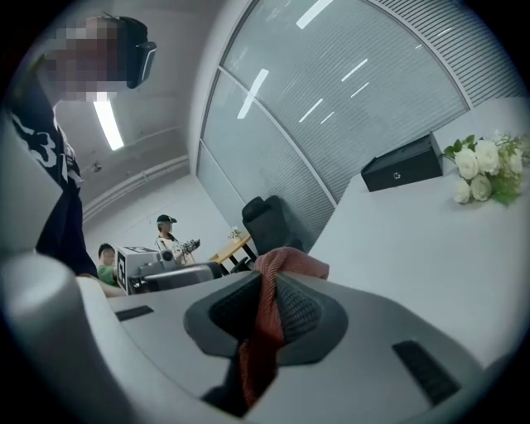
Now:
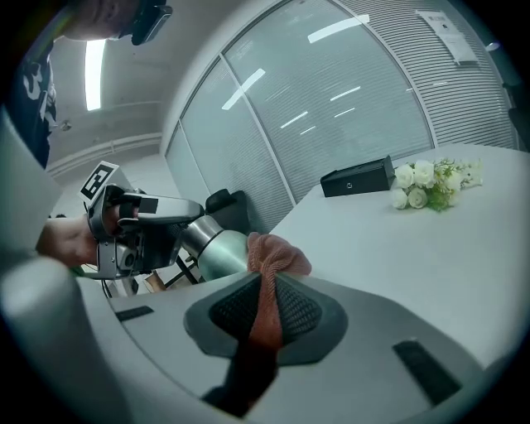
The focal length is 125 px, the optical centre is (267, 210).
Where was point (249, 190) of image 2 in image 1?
[283, 193]
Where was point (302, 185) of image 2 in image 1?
[338, 178]
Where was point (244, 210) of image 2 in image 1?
[281, 215]
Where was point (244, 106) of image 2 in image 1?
[258, 110]
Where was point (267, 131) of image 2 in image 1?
[287, 129]
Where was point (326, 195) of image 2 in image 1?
[371, 189]
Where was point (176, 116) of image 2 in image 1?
[197, 136]
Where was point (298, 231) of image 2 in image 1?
[347, 241]
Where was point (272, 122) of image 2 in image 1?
[289, 119]
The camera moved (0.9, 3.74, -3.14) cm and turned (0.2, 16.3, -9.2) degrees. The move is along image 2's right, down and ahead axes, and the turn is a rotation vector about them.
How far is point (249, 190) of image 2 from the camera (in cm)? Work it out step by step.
Same point in image 1: (283, 193)
Lens distortion: small
Without the rotation = (283, 193) rotated by (-0.2, -16.3, 9.2) degrees = (250, 193)
Disparity in y = 193 − 190 = 3 px, too small to triangulate
Depth by eye ≈ 123.7 cm
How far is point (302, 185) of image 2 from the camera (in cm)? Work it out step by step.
Same point in image 1: (338, 178)
Lens distortion: too large to triangulate
Depth by eye ≈ 94.4 cm
